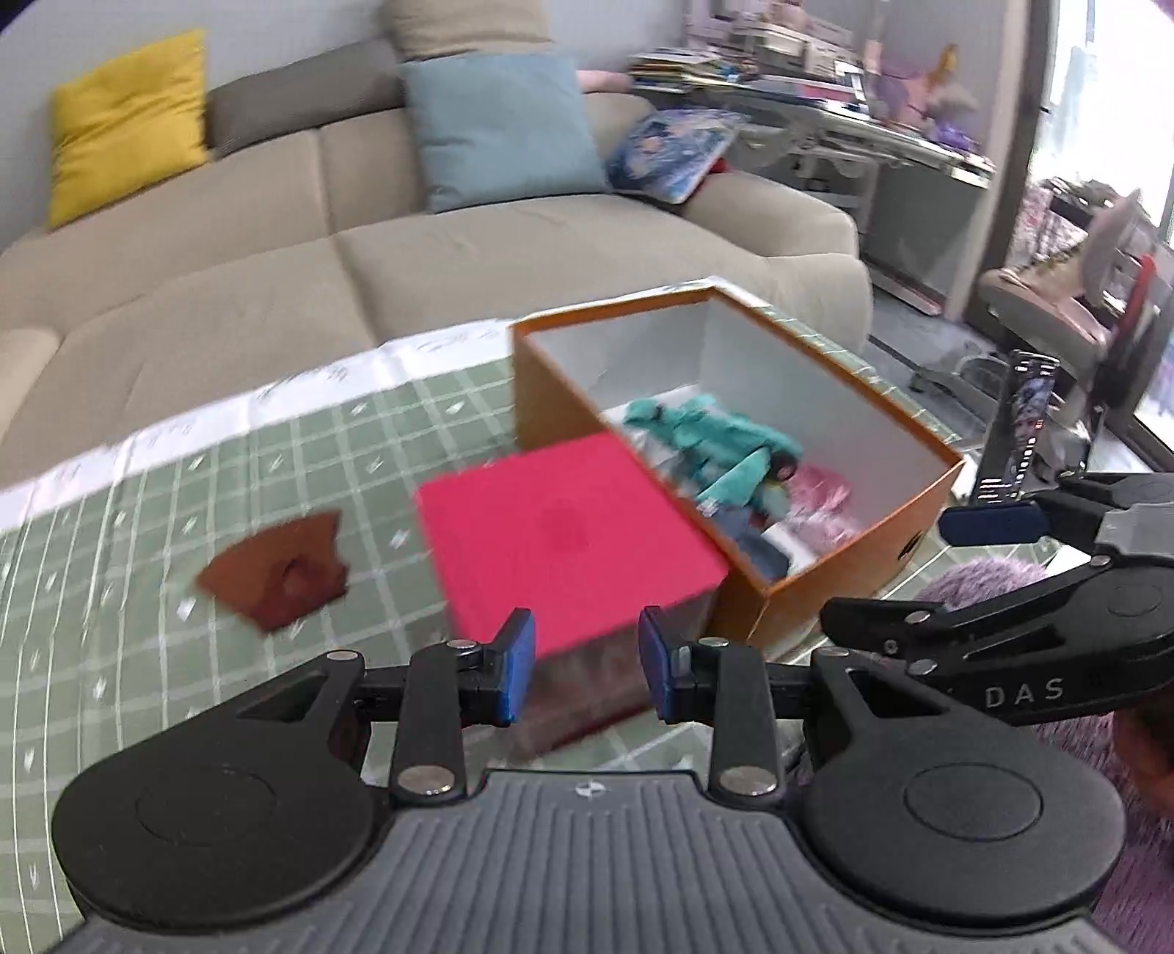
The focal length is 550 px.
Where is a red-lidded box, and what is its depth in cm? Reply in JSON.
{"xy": [569, 531], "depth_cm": 24.8}
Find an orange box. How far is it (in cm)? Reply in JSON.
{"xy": [588, 359], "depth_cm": 46.1}
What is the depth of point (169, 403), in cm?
52.2
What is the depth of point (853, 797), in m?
0.052
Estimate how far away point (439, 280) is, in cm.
73.9
